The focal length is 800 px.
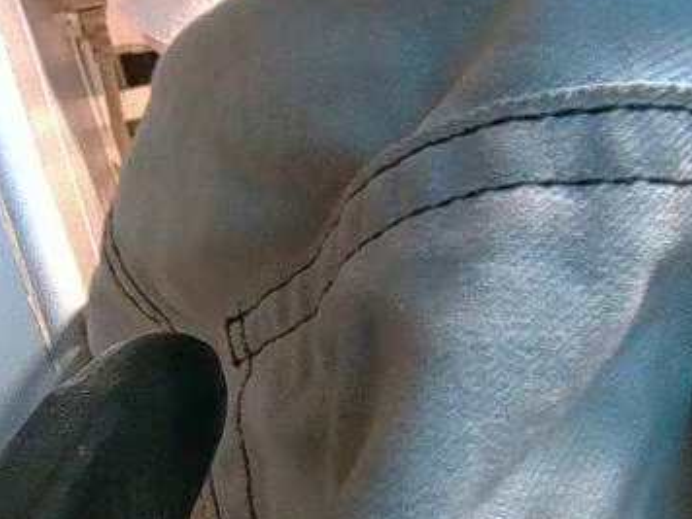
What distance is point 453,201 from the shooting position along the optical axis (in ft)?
0.250

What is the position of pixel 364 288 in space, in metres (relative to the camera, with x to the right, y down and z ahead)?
(0.002, 0.003, 0.081)

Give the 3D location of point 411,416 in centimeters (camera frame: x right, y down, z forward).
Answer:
(0.6, 1.5, 7.2)

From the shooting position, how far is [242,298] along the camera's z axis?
4.55 inches

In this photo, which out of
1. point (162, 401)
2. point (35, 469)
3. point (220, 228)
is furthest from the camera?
point (220, 228)

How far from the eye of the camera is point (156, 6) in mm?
350

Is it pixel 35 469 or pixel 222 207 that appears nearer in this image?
pixel 35 469

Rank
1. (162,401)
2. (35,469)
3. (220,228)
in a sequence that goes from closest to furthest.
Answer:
(35,469)
(162,401)
(220,228)

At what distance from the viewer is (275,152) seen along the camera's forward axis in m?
0.098

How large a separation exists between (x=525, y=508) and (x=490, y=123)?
3.7 cm

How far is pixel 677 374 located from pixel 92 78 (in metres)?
0.383

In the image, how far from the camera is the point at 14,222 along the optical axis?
23.4 cm

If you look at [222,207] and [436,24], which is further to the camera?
[222,207]

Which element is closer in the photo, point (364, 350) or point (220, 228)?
point (364, 350)

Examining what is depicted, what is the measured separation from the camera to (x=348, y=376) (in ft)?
0.281

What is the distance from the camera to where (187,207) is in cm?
11.5

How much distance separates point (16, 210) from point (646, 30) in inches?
7.95

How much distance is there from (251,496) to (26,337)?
0.147 m

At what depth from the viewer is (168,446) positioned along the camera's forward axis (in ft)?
0.288

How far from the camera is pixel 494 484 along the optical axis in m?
0.072

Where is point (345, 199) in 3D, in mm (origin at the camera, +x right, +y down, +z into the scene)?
(0, -7, 90)

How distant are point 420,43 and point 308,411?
45 mm

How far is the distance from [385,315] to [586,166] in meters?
0.024
